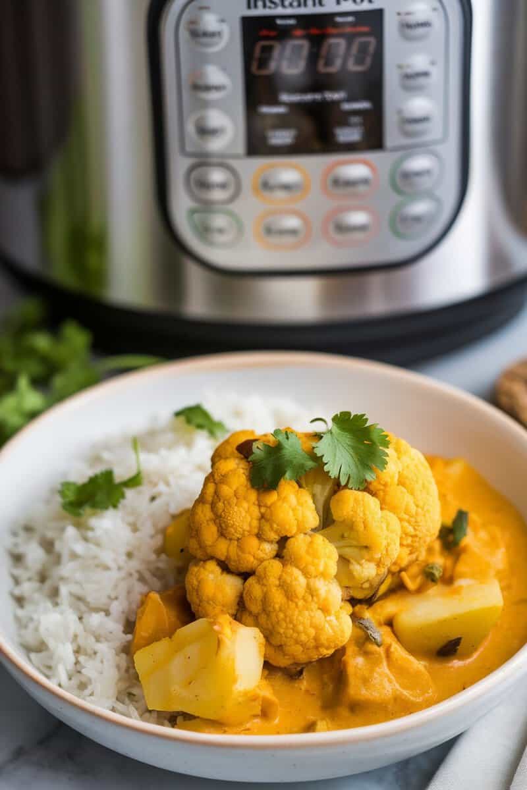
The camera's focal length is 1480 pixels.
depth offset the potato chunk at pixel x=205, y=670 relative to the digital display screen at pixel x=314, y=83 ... -13 centimeters
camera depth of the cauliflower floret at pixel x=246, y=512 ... 49 centimeters
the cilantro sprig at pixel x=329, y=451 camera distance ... 50 centimeters
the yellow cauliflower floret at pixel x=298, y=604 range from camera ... 48 centimeters
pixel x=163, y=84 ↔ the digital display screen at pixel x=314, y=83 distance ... 6 centimeters
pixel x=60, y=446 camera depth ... 61 centimeters
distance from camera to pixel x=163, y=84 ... 61 centimeters
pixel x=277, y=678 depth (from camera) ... 50 centimeters
